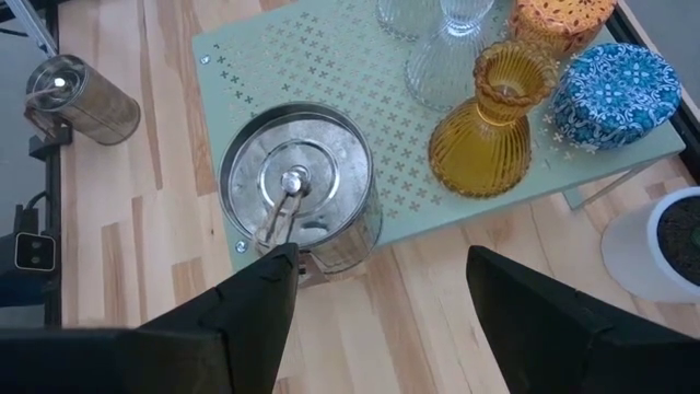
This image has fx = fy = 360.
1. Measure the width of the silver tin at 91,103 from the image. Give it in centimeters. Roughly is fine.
around 7 centimeters
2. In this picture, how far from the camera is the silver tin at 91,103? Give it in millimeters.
around 408 millimeters
